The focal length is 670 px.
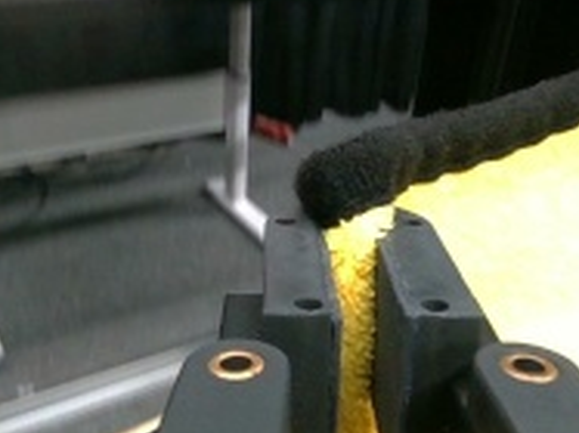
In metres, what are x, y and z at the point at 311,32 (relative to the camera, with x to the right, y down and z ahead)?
(0.072, -0.624, 2.288)

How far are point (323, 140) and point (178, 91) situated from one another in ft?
2.628

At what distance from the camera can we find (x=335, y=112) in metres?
2.530

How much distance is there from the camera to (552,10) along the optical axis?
141.6 centimetres

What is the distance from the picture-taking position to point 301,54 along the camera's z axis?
90.92 inches

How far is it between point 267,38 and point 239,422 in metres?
2.227

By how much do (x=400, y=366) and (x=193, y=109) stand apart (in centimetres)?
168.0

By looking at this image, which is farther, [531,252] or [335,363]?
[531,252]

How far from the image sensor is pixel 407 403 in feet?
0.268

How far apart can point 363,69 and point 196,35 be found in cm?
77.3

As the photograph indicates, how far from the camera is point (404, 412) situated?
82 millimetres

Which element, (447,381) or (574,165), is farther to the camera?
(574,165)

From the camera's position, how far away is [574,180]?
142mm

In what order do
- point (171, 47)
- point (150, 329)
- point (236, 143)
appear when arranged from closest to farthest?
point (150, 329) → point (236, 143) → point (171, 47)

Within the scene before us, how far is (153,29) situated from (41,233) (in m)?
0.649

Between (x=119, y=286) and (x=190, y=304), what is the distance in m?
0.178

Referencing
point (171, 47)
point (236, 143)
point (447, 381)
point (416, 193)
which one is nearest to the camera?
point (447, 381)

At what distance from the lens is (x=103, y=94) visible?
1568 mm

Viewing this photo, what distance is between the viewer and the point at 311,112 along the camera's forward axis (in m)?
2.447

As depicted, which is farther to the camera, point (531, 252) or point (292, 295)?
point (531, 252)

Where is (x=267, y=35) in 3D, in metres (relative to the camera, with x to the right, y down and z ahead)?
(-0.072, -0.592, 2.203)

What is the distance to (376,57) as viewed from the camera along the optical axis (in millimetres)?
2508

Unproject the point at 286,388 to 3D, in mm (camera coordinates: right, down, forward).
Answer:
(0, 18, 70)
